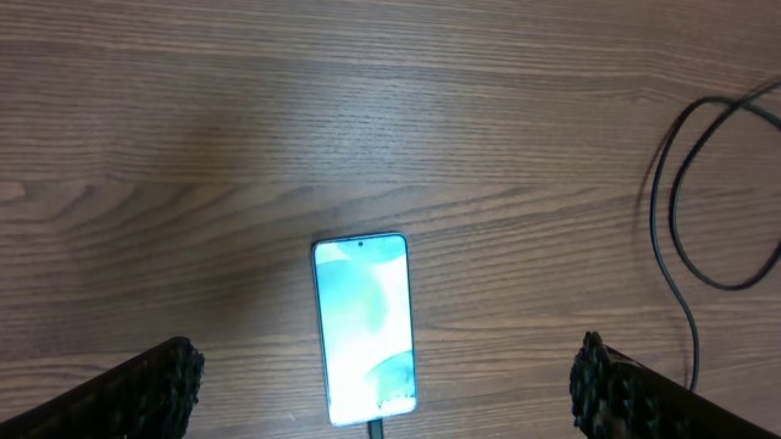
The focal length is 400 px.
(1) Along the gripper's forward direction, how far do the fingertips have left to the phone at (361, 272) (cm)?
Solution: Approximately 19 cm
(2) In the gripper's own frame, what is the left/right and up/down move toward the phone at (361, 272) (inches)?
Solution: Left: 1 in; down: 4 in
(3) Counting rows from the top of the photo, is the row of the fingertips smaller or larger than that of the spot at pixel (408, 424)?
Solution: Smaller
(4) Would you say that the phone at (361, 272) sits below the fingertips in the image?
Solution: No
